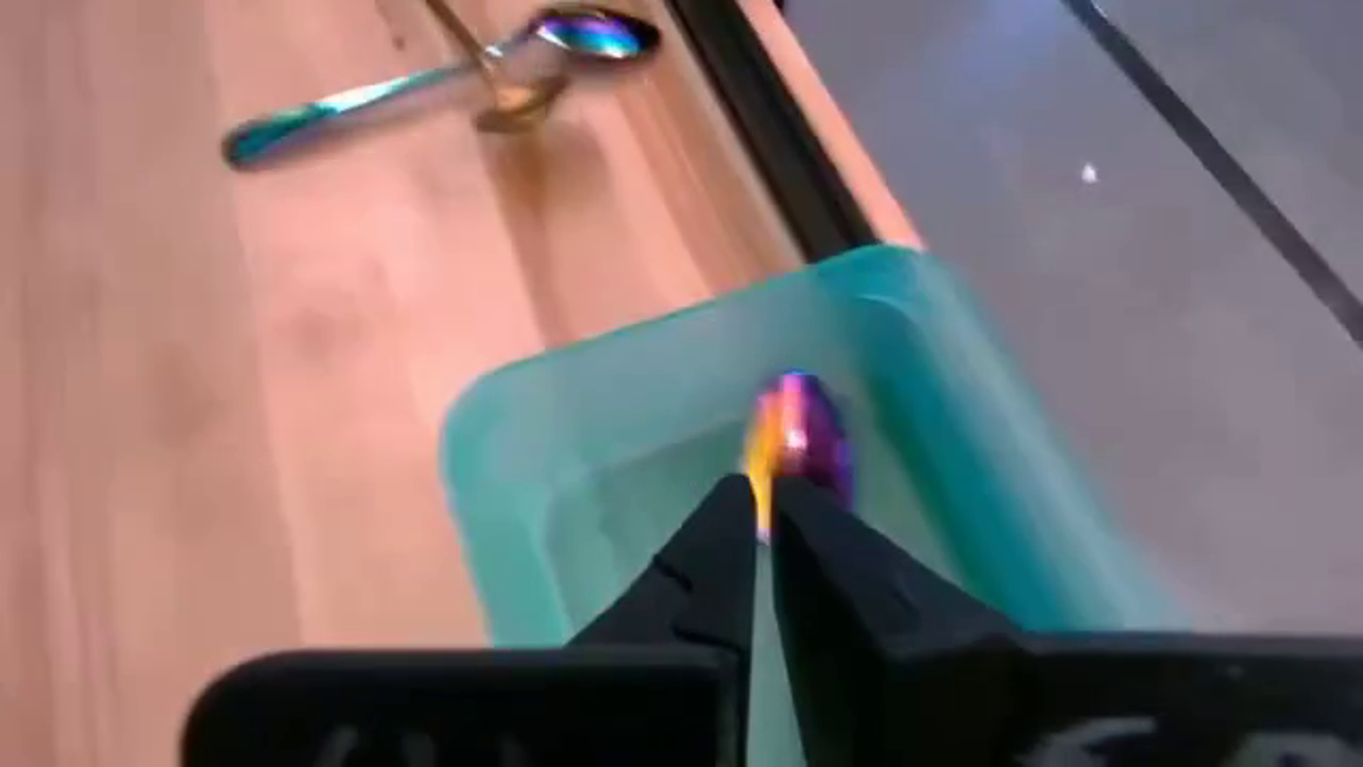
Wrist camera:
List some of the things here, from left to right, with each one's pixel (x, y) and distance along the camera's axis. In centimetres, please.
gold spoon: [516, 107]; 27.6 cm
teal plastic container: [565, 469]; 21.4 cm
iridescent blue spoon: [593, 37]; 27.9 cm

